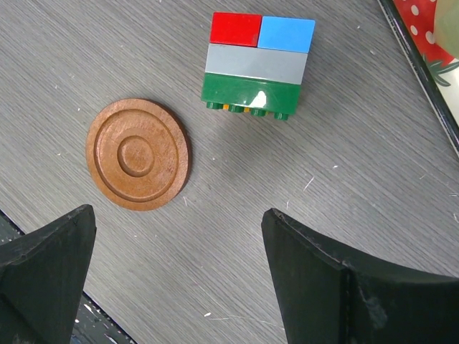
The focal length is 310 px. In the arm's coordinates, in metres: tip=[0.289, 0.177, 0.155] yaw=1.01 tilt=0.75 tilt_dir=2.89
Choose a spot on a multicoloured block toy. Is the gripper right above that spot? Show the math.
Multicoloured block toy: at (258, 44)
Where the gripper would land: (224, 170)
Gap right in the image ≈ 0.032 m
Gap up in the image ≈ 0.092 m
Image right, in the arm's axes = (cos(yaw), sin(yaw)) = (cos(1.01), sin(1.01)) = (0.532, 0.847)
Image up, in the arm's axes = (-sin(yaw), cos(yaw)) = (-0.847, 0.532)
Move = gap right × image right + gap up × image up = 0.032 × (0.532, 0.847) + 0.092 × (-0.847, 0.532) = (-0.061, 0.076) m
New position = tip + move = (0.289, 0.177) + (-0.061, 0.076) = (0.228, 0.253) m
Length of the move = √((-0.061)² + 0.076²) = 0.097 m
Lined up (within 0.02 m)? 0.097 ≥ 0.02, so no
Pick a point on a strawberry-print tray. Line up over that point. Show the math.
Strawberry-print tray: at (455, 82)
Where the gripper would land: (224, 170)
Gap right in the image ≈ 0.166 m
Gap up in the image ≈ 0.071 m
Image right, in the arm's axes = (cos(yaw), sin(yaw)) = (cos(1.01), sin(1.01)) = (0.532, 0.847)
Image up, in the arm's axes = (-sin(yaw), cos(yaw)) = (-0.847, 0.532)
Move = gap right × image right + gap up × image up = 0.166 × (0.532, 0.847) + 0.071 × (-0.847, 0.532) = (0.028, 0.178) m
New position = tip + move = (0.289, 0.177) + (0.028, 0.178) = (0.317, 0.355) m
Length of the move = √(0.028² + 0.178²) = 0.180 m
Lined up before moving (within 0.02 m)? 0.180 ≥ 0.02, so no
